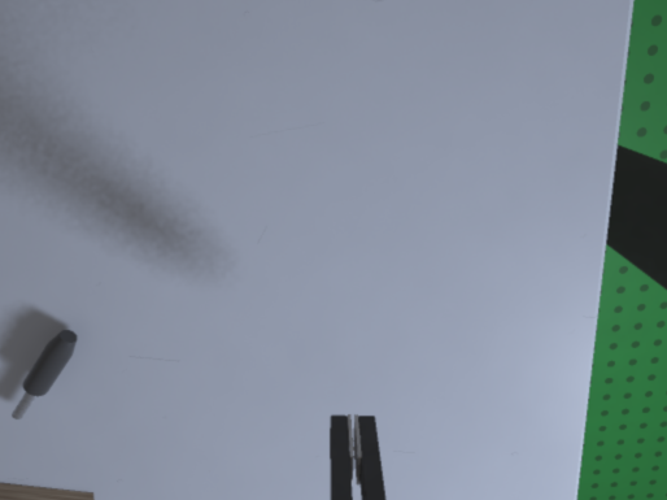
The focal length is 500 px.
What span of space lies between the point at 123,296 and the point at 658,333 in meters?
0.99

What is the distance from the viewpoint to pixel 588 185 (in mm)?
155

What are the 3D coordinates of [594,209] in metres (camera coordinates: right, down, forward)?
(0.082, -0.013, 0.158)

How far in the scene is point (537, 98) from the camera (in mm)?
145

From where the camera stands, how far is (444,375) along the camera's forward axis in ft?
0.60

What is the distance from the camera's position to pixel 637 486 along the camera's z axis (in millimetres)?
1046

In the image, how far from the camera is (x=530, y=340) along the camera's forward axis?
177mm

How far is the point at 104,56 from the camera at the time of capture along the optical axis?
0.14 meters

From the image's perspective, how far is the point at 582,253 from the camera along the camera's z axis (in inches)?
6.46

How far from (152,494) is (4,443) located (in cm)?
6.3

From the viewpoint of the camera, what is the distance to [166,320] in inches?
6.85

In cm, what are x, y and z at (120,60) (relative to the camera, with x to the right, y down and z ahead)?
(-6.1, -5.4, 14.0)

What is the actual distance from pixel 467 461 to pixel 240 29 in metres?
0.18

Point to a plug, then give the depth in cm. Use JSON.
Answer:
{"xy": [46, 369], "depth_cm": 17.1}

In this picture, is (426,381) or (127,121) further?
(426,381)

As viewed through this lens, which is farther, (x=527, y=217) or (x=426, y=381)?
(x=426, y=381)

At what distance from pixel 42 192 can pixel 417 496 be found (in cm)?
18.4
